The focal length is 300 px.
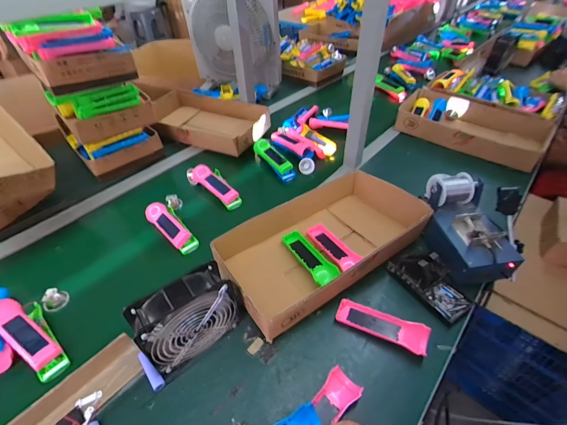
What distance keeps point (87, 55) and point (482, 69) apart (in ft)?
4.85

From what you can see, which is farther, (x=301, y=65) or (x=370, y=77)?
(x=301, y=65)

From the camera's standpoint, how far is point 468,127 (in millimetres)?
1011

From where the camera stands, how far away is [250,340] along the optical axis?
53.7 cm

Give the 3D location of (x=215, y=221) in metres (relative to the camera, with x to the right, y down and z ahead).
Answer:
(-0.245, 0.032, 1.085)

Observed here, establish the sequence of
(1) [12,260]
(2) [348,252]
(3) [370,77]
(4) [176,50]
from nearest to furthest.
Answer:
(2) [348,252] → (3) [370,77] → (1) [12,260] → (4) [176,50]

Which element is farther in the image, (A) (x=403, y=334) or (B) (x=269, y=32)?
(B) (x=269, y=32)

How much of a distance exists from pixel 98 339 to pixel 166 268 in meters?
0.29

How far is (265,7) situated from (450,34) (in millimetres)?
1304

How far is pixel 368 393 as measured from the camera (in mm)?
474

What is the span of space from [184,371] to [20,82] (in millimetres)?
1518

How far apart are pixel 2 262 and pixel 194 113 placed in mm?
755

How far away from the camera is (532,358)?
31.43 inches

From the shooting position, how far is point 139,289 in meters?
1.06

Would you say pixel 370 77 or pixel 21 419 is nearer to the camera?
pixel 21 419

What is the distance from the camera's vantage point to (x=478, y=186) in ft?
2.04

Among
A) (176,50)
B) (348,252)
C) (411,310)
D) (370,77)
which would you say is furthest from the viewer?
(176,50)

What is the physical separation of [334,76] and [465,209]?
3.339 feet

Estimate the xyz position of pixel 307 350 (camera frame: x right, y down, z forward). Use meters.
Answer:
(0.042, 0.238, 0.520)

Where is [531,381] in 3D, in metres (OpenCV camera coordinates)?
(0.702, 0.479, 0.854)

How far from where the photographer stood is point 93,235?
3.152 feet

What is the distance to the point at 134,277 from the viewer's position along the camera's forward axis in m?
1.05

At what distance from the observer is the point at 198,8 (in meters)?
1.11
